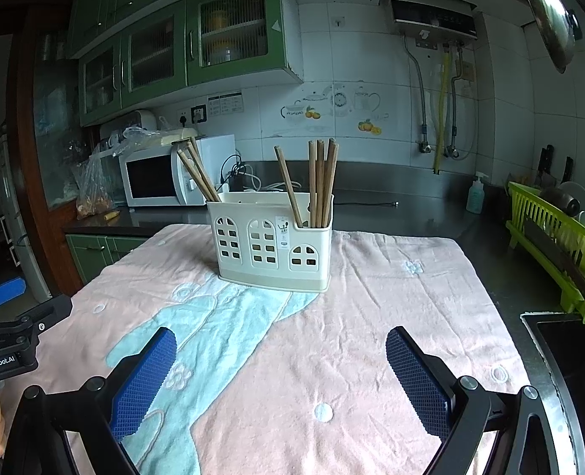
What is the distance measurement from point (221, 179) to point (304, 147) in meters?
0.41

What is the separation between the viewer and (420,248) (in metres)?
0.53

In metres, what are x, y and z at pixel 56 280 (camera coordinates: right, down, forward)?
(-1.197, 0.190, 0.901)

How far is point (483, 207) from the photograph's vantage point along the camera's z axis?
822mm

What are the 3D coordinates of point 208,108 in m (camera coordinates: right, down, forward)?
(-0.397, -0.631, 1.103)

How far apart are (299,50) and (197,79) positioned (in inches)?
16.80

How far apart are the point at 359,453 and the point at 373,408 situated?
0.05 m

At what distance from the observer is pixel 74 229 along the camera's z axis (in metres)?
0.90

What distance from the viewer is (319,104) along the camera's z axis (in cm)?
100.8

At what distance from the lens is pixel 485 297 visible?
361mm

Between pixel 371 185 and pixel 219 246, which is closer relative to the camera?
pixel 219 246

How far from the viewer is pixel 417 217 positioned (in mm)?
777

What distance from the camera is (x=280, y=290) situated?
0.41m

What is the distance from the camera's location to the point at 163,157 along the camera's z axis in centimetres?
86.3

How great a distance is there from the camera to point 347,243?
1.853 ft

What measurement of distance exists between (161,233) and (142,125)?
732 mm

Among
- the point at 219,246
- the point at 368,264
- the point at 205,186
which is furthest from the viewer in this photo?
the point at 368,264

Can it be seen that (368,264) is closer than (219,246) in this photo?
No

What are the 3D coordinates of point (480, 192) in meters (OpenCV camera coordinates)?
(0.730, -0.188, 0.805)

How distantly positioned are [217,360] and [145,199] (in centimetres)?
91.3

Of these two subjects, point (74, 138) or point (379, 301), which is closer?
point (379, 301)

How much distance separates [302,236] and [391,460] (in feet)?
1.00

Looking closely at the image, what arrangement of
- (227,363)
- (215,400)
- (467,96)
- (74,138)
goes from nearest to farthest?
1. (215,400)
2. (227,363)
3. (467,96)
4. (74,138)
